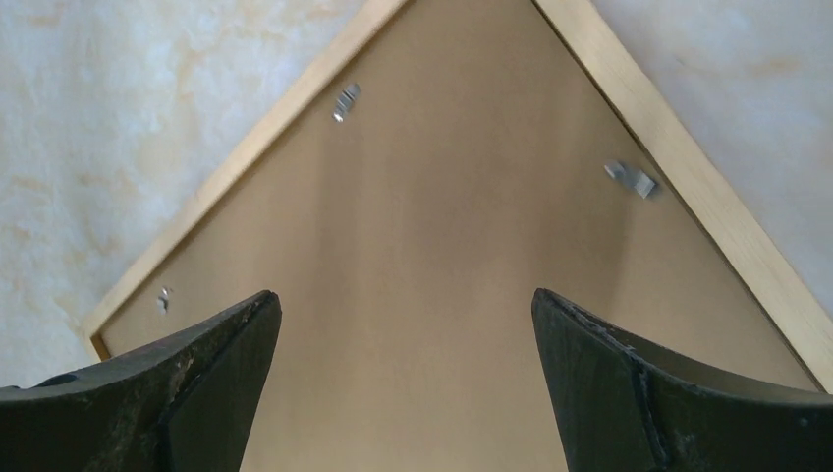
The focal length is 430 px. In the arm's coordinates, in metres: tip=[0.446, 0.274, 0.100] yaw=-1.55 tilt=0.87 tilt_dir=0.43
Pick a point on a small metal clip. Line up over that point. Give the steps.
Small metal clip: at (351, 92)
Spot straight below the gripper: (472, 267)
Gap right in the picture ≈ -0.069 m
Gap up in the picture ≈ 0.092 m
Picture right, in the arm's axes = (cos(yaw), sin(yaw)) = (cos(-1.55), sin(-1.55)) = (0.021, -1.000)
Picture up, in the arm's axes = (-sin(yaw), cos(yaw)) = (1.000, 0.021)
Move = gap right · picture right + gap up · picture up = -0.069 · (0.021, -1.000) + 0.092 · (1.000, 0.021) = (0.091, 0.071) m
New position = tip + move = (0.446, 0.274) + (0.091, 0.071) = (0.537, 0.345) m
Length of the move = √(0.091² + 0.071²) = 0.115 m
Lined up to begin with (within 0.02 m)? 0.115 ≥ 0.02, so no
